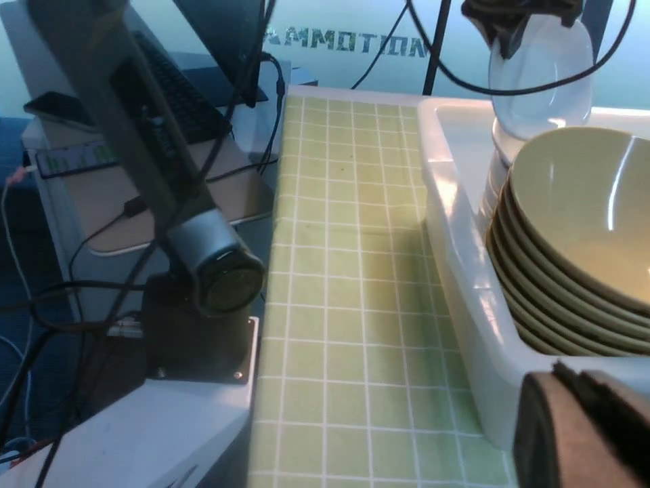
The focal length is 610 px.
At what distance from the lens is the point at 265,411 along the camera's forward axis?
0.538 meters

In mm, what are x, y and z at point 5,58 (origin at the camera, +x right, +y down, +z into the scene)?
(-758, -439, 1494)

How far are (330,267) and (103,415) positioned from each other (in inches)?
10.94

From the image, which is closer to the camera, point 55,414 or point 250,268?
point 250,268

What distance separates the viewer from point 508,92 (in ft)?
1.917

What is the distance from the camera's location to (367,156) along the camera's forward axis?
34.78 inches

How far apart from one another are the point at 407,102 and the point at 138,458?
0.715m

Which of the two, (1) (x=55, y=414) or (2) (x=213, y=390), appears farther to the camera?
(1) (x=55, y=414)

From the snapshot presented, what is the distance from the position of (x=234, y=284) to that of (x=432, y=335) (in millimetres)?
230

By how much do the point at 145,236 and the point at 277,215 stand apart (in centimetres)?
22.6

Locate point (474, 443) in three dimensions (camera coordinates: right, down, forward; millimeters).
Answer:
(130, 174, 530)

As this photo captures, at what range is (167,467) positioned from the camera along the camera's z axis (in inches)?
20.57

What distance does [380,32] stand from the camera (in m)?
1.364

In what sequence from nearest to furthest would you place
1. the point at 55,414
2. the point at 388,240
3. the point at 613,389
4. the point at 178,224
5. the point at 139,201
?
the point at 613,389 < the point at 178,224 < the point at 388,240 < the point at 139,201 < the point at 55,414

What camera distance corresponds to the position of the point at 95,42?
14.47 inches

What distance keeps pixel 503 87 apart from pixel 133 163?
0.361 m

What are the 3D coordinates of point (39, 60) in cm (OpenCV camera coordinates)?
(-48.3, -31.0, 106.7)

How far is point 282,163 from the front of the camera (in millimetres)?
847

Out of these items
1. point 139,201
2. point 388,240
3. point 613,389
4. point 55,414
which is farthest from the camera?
point 55,414

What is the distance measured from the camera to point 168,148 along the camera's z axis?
43.5 centimetres

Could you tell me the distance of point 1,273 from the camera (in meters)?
1.548

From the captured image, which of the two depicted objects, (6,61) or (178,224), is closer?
(178,224)

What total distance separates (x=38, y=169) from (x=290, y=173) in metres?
0.405
